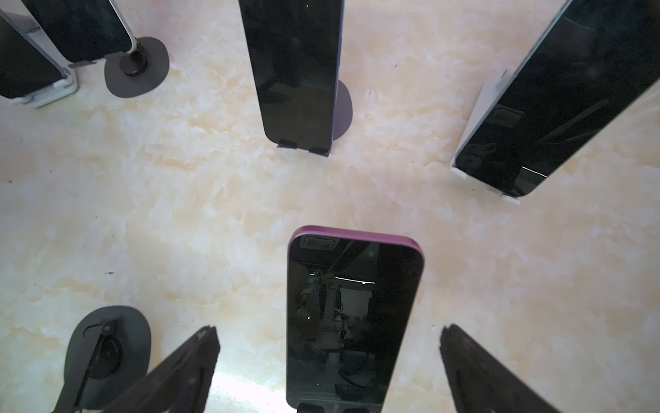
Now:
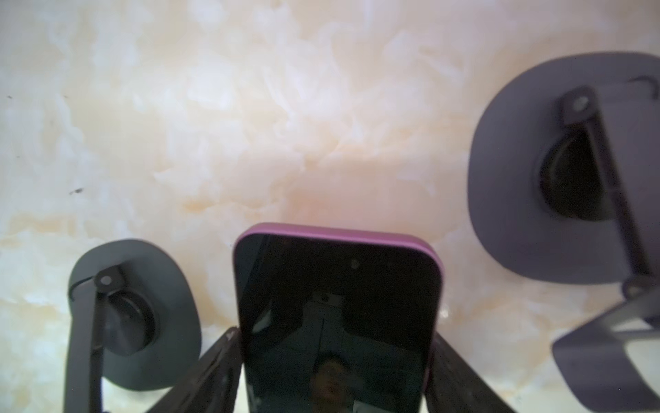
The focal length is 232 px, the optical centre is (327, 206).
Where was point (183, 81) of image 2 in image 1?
[188, 236]
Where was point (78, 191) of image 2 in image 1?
[110, 273]
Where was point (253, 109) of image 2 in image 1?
[215, 257]
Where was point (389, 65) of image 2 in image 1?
[276, 255]
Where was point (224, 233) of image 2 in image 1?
[181, 314]
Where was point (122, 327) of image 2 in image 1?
[102, 359]
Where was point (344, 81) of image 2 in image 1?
[257, 256]
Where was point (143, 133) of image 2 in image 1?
[159, 253]
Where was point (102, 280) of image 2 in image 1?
[105, 327]
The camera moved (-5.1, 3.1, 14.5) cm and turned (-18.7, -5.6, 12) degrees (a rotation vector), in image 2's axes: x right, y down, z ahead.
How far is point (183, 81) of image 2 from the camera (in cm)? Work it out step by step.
Same point in image 1: (188, 236)
Lens distortion: small, but non-square pixels can throw off triangulation
Depth ≈ 11.2 cm
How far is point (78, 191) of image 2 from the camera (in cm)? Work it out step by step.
Same point in image 1: (110, 273)
Lens distortion: small
Corrected for the turn = (110, 273) rotated by (18.7, 5.6, -12) degrees = (169, 229)
Parallax in x = 169 - 78 = 91 px
Pixels from centre = 169 - 327 = -158 px
Depth = (focal length * move right - pixels from centre * move ahead) / parallax = (232 * (-5.1) - (-158) * 14.5) / 91 = (-1183.2 - (-2291)) / 91 = 1107.8 / 91 = 12.2 cm
